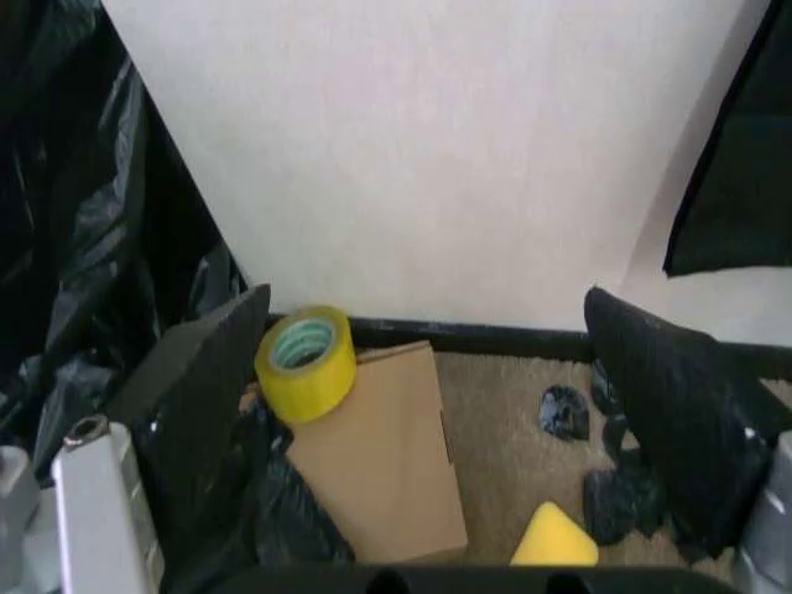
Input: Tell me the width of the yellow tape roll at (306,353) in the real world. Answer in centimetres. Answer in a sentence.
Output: The real width of the yellow tape roll at (306,353) is roughly 11.4 centimetres.
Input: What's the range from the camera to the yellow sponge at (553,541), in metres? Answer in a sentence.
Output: The camera is separated from the yellow sponge at (553,541) by 0.429 metres.
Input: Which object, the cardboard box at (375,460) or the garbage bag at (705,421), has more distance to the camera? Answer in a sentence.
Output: In terms of distance to the camera, between the cardboard box at (375,460) and the garbage bag at (705,421) the larger belongs to the cardboard box.
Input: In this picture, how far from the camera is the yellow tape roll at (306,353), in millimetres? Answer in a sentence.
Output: From where the picture was taken, the yellow tape roll at (306,353) is about 504 millimetres away.
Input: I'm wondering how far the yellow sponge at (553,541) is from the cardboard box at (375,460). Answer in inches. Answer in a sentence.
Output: In the real scene, the cardboard box at (375,460) and the yellow sponge at (553,541) are separated by 8.1 inches, point to point.
